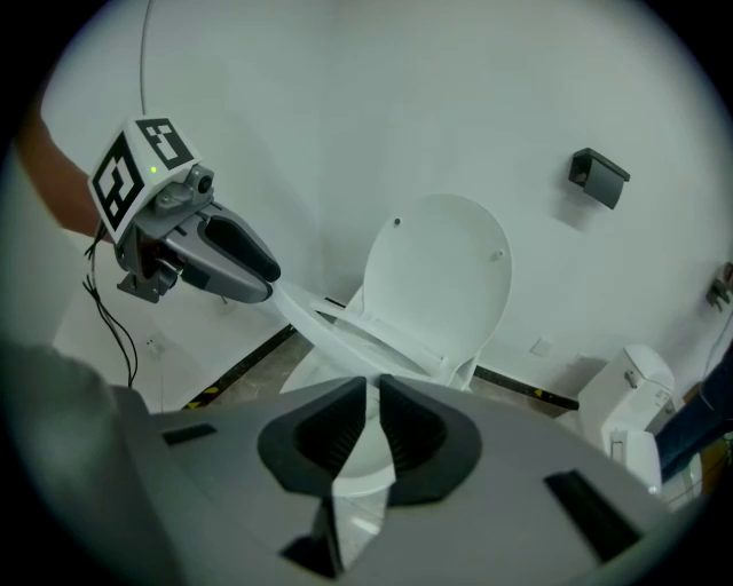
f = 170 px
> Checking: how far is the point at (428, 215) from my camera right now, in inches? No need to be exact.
15
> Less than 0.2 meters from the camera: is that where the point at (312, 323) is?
Yes.
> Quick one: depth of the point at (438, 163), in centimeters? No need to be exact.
53
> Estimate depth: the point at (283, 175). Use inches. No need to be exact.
25
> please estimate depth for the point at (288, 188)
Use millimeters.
678
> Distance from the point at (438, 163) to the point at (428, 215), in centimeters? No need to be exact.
35
